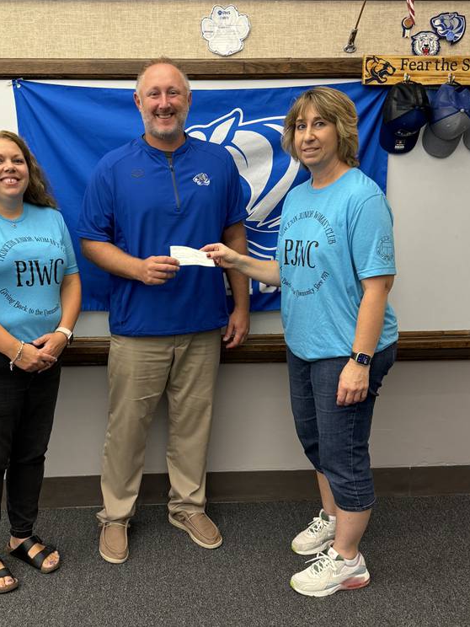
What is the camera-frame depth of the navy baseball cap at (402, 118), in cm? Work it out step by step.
Edge pixels: (406, 81), (400, 154)
Physical span across the line of sight ~ 28.9 cm
Span in pixels = sqrt((406 - 400)**2 + (154 - 81)**2) = 73 px
Focal length ~ 550 px
Depth = focal length * physical span / span in pixels = 550 * 28.9 / 73 = 217.7 cm
